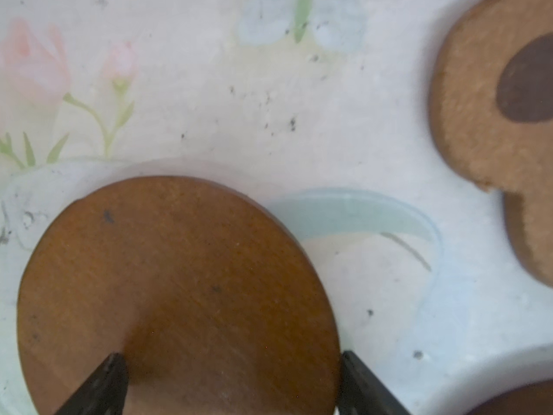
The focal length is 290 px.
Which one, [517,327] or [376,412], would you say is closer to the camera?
[376,412]

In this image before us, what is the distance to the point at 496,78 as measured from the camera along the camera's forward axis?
90mm

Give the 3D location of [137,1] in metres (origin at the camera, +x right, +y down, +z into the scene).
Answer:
(-0.046, -0.063, 0.090)

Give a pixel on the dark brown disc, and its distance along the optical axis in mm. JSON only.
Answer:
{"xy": [178, 269], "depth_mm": 88}

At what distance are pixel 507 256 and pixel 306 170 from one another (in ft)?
0.211

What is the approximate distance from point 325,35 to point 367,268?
0.227 ft

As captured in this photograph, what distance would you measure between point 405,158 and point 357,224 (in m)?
0.024

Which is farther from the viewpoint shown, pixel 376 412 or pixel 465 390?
pixel 465 390

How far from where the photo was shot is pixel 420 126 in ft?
0.315

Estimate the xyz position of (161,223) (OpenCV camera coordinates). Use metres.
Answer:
(-0.036, 0.005, 0.086)

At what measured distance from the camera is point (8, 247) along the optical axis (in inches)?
3.86

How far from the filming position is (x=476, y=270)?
10.0cm

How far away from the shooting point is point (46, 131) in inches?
3.70

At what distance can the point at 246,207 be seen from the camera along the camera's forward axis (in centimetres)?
8.6

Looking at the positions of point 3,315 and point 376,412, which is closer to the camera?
point 376,412

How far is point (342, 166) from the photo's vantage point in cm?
9.7

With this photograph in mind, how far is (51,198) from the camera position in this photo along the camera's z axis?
96 millimetres

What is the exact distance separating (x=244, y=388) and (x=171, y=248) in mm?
47
